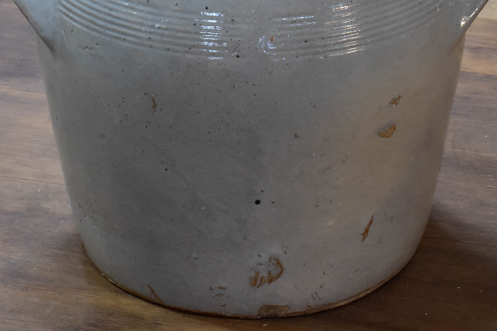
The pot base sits 87.0 cm from the camera.
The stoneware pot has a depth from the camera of 77.1 cm.
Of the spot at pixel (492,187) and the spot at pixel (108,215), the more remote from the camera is the spot at pixel (492,187).
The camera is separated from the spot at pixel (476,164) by 102.7 cm.
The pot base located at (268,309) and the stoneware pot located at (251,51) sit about 19.3 cm from each other.
